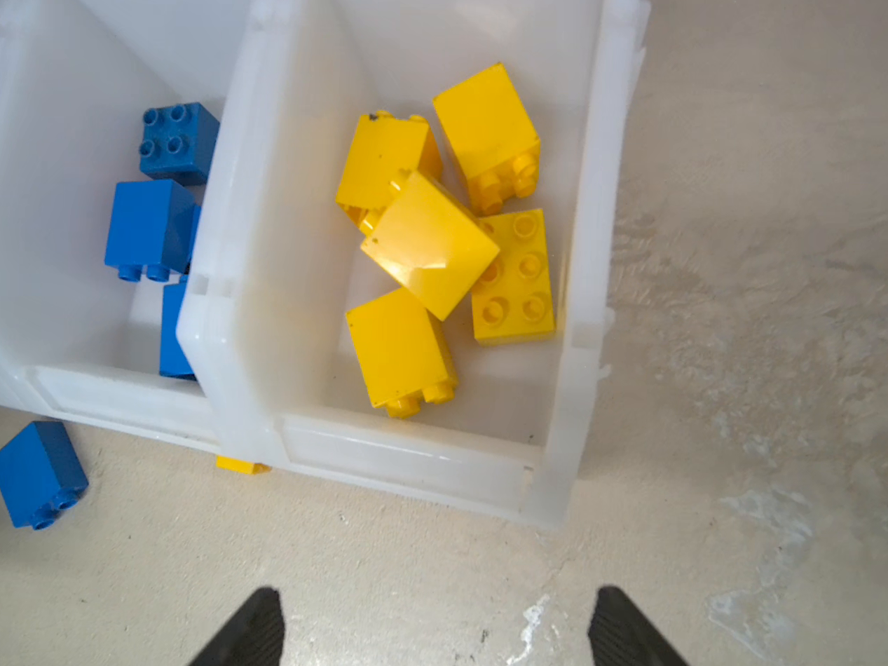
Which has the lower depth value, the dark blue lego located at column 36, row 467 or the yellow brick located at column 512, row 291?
the yellow brick

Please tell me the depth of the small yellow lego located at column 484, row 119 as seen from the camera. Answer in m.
Its depth is about 0.191 meters.

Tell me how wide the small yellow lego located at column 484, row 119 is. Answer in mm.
The small yellow lego located at column 484, row 119: about 32 millimeters.

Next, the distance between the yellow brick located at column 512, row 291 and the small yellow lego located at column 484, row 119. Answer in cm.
It comes to 6.6 centimeters.

